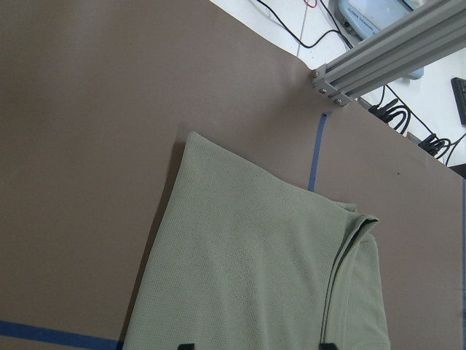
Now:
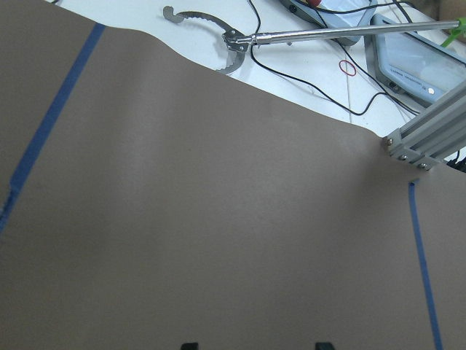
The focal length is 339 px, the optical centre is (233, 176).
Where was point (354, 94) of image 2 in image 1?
[309, 26]
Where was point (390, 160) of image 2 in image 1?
[312, 91]
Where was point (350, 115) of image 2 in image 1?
[299, 46]
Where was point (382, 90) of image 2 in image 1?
[336, 28]
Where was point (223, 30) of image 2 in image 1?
out of view
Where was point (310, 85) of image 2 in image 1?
[268, 8]
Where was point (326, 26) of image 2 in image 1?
out of view
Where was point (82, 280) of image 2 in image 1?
[21, 135]
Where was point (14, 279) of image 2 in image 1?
out of view
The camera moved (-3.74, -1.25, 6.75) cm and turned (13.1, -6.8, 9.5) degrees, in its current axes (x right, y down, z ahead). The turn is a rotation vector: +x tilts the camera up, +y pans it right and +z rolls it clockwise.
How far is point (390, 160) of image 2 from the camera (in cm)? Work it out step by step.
Same point in image 1: (312, 91)
Lens distortion: small
Corrected for the turn = (312, 91) rotated by (-13.1, 6.8, -9.5) degrees = (343, 153)
Parallax in x = 343 - 390 = -47 px
Pixels from centre = 343 - 233 = 110 px
Depth = (focal length × move right - pixels from centre × move ahead) / parallax = (339 × (-3.74) - 110 × 6.75) / (-47) = (-1267.86 - 742.5) / (-47) = -2010.36 / (-47) = 42.8 cm
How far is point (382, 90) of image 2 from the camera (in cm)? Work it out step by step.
Same point in image 1: (336, 28)
Lens distortion: small
Corrected for the turn = (336, 28) rotated by (-13.1, 6.8, -9.5) degrees = (353, 92)
Parallax in x = 353 - 382 = -29 px
Pixels from centre = 353 - 233 = 120 px
Depth = (focal length × move right - pixels from centre × move ahead) / parallax = (339 × (-3.74) - 120 × 6.75) / (-29) = (-1267.86 - 810) / (-29) = -2077.86 / (-29) = 71.7 cm
